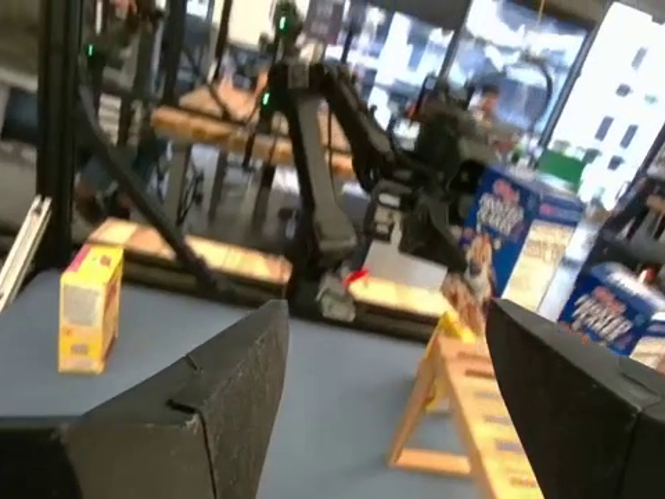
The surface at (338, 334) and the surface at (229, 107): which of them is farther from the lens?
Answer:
surface at (229, 107)
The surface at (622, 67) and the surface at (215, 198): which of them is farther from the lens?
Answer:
surface at (622, 67)
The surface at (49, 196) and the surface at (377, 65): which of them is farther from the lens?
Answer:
surface at (377, 65)
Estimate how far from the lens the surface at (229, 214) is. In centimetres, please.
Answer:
276
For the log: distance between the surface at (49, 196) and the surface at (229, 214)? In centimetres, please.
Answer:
218
